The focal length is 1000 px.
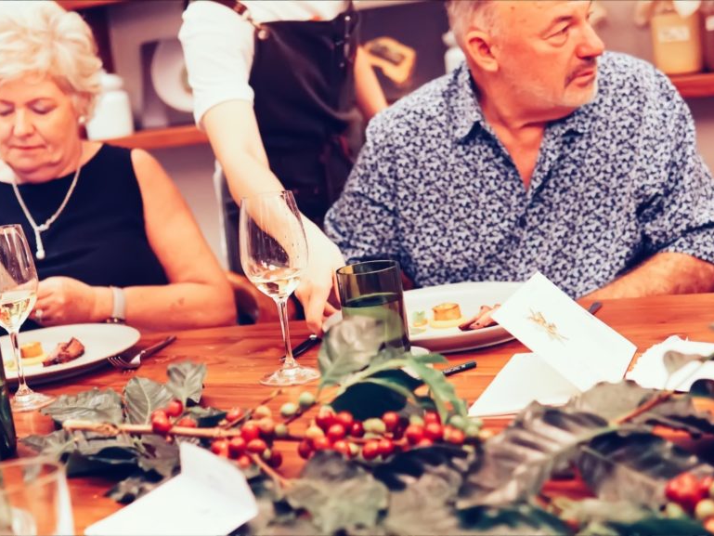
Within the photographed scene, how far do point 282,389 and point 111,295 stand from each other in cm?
93

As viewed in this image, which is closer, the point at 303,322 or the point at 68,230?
the point at 303,322

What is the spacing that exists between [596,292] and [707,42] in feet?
4.01

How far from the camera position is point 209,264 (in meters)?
2.23

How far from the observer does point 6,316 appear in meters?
1.41

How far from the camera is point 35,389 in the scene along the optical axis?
1451 millimetres

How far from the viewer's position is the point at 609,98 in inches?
82.2

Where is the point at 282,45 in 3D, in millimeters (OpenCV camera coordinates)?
(-171, -510, 2298)

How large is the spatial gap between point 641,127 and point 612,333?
990mm

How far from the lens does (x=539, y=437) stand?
2.54ft

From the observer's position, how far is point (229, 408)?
3.99ft

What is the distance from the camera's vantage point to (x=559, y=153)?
2.07 m

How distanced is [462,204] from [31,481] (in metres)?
1.50

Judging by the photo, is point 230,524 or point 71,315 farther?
point 71,315

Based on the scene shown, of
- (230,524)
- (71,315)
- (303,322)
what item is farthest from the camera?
(71,315)

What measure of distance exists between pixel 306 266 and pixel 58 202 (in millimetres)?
1167

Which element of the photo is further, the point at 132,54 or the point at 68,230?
the point at 132,54

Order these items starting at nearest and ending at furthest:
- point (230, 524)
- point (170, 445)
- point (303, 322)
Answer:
point (230, 524) → point (170, 445) → point (303, 322)

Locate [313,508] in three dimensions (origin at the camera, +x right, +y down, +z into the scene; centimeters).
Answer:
(-3, 18, 74)

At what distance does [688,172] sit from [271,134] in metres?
0.98

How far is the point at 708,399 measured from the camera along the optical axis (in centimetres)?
93

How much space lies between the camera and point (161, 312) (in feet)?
6.97

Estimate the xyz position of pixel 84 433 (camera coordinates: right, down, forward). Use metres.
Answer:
(-0.29, 0.17, 1.04)
